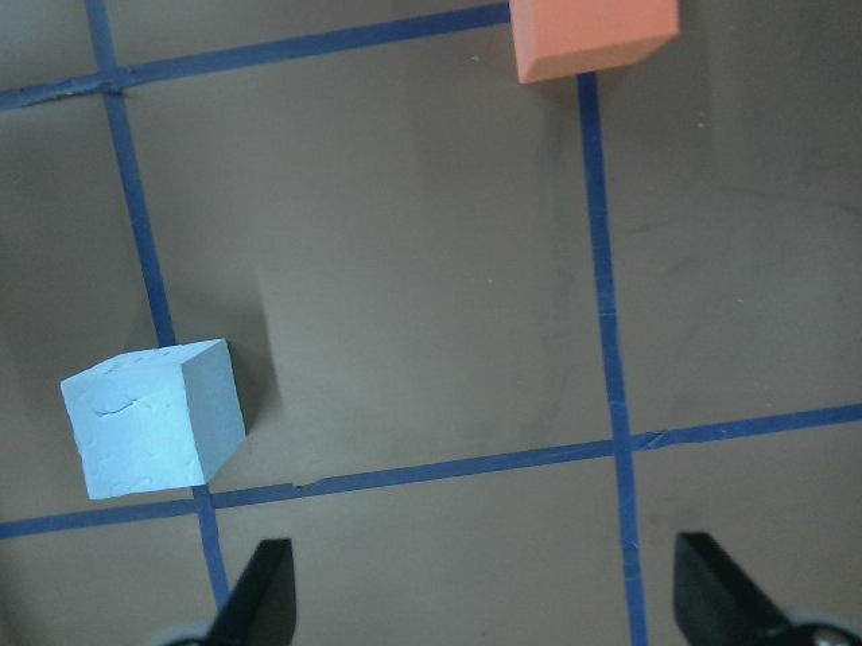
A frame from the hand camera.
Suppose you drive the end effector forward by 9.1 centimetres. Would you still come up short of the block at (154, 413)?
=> Yes.
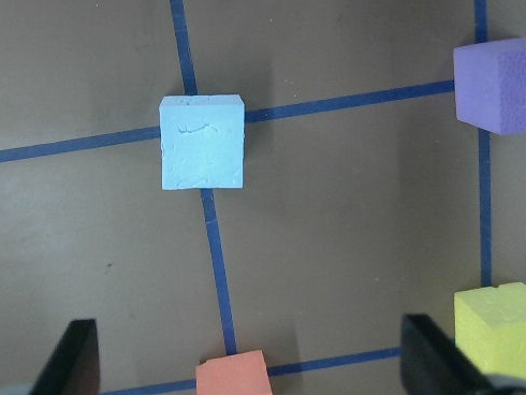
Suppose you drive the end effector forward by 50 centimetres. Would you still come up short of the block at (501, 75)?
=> No.
